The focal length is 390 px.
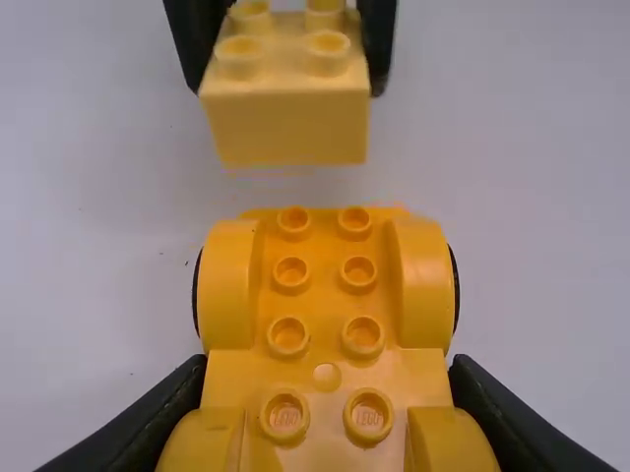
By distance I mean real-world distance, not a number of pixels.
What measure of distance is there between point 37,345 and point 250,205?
72 millimetres

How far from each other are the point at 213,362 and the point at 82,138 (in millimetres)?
116

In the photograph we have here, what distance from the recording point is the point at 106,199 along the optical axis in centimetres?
13.1

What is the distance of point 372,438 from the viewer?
0.07 m

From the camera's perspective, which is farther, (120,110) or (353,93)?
(120,110)

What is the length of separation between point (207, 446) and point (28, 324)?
77 mm

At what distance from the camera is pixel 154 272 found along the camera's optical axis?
4.58 inches

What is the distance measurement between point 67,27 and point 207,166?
0.12 metres

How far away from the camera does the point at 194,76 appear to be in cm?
7.8

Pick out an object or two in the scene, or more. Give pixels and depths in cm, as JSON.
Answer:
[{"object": "boxy block", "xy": [287, 126], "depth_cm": 7.5}]

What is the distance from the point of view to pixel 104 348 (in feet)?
0.34

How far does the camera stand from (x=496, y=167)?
0.14 metres

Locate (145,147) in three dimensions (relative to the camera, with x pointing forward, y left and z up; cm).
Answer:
(14.4, 6.7, 3.5)

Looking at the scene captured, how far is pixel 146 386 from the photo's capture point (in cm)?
9.9

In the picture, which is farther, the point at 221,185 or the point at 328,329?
the point at 221,185

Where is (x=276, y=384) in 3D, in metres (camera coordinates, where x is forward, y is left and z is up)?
(0.078, 0.010, -0.030)

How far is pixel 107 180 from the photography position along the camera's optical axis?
0.14m

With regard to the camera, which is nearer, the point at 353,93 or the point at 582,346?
the point at 353,93
